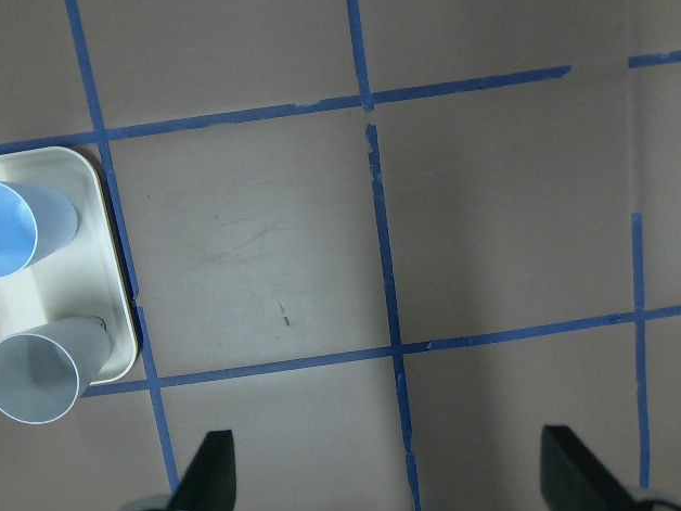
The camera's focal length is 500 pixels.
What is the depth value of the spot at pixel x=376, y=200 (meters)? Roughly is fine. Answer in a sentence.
In camera coordinates, the spot at pixel x=376, y=200 has a depth of 0.47 m.
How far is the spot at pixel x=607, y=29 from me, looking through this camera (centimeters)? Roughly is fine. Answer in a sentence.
The estimated depth of the spot at pixel x=607, y=29 from the camera is 44 cm.
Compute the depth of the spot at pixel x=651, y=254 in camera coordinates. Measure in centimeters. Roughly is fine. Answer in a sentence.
The range from the camera to the spot at pixel x=651, y=254 is 48 cm.
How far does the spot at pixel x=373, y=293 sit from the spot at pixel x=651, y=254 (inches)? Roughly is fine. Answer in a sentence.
In the real scene, the spot at pixel x=651, y=254 and the spot at pixel x=373, y=293 are separated by 11 in, point to point.
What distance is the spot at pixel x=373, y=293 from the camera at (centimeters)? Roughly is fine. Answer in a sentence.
Measured from the camera, the spot at pixel x=373, y=293 is 48 cm away.
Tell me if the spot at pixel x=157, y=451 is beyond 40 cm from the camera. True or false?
true
